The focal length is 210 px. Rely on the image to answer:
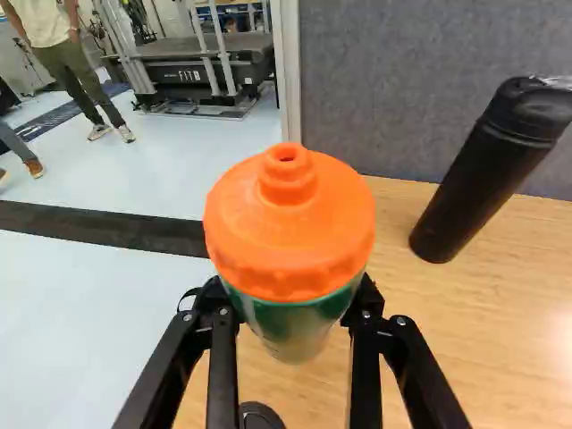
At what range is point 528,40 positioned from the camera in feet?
0.96

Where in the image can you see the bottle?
(288,224)

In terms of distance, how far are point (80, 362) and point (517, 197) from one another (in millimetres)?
1551

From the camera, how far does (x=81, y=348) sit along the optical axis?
0.89m

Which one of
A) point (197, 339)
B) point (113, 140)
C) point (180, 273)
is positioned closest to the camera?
point (197, 339)

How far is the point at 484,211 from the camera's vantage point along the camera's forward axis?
0.25 metres

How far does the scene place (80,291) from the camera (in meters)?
1.06

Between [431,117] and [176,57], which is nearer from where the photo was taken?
[431,117]

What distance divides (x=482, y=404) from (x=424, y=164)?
1.364 ft

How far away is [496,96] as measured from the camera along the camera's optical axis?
0.661 feet

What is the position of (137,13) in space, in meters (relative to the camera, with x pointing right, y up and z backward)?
(-3.389, 4.499, -4.400)

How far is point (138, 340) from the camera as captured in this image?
903mm

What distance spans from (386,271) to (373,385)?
27.1cm

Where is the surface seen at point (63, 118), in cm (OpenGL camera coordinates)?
(-313.5, 141.8, -278.6)

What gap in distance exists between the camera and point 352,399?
0.08 metres

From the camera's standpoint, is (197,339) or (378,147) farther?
(378,147)

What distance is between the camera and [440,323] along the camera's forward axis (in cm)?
28.1

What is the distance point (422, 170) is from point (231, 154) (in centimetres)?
170.0
